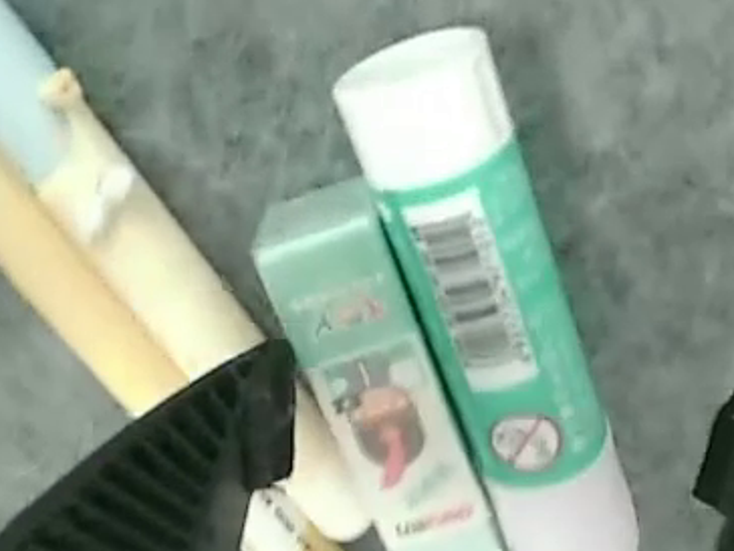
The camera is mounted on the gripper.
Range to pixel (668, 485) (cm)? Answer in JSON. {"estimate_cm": 15.2}
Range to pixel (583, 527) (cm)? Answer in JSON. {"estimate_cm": 13.2}
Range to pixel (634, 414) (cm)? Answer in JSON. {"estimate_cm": 14.6}
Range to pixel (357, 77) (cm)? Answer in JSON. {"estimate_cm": 11.1}
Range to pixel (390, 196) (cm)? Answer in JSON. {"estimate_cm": 10.9}
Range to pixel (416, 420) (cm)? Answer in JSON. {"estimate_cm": 12.5}
